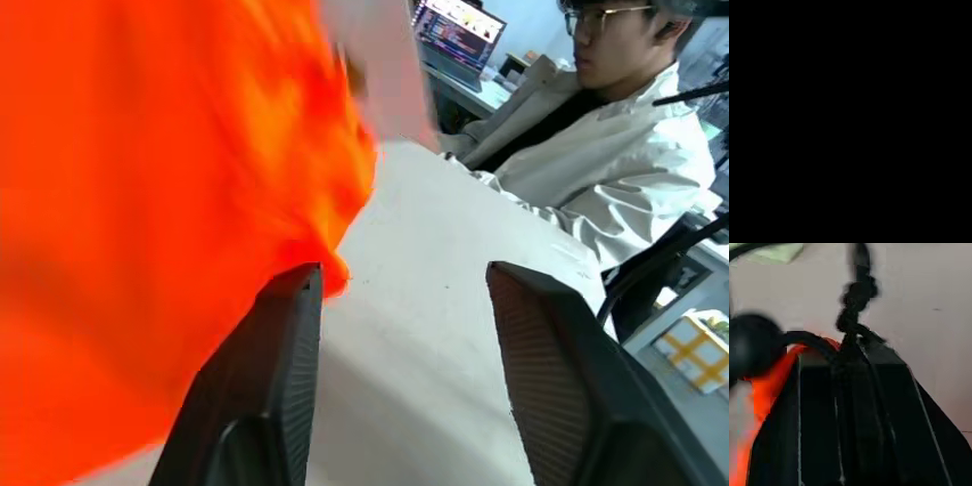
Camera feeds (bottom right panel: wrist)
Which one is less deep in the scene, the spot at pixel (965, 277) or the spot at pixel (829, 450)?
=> The spot at pixel (829, 450)
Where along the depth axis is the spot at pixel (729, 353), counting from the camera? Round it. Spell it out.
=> Eight centimetres
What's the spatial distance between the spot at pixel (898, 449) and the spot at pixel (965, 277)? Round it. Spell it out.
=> Thirty-one centimetres
